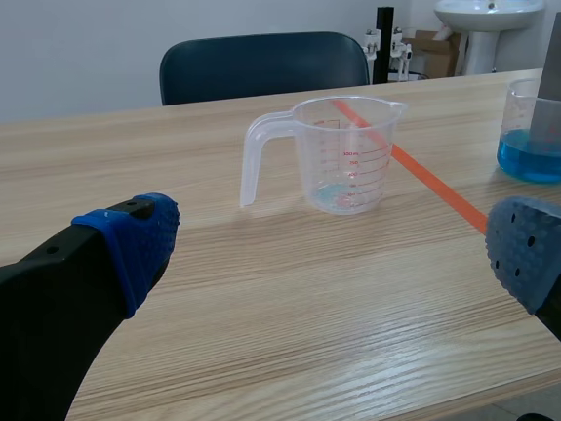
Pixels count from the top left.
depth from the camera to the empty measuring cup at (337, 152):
299 millimetres.
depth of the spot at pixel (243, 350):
226 millimetres.
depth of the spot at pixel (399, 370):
208 millimetres.
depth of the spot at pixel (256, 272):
286 millimetres.
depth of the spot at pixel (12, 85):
1530 millimetres.
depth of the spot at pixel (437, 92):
666 millimetres.
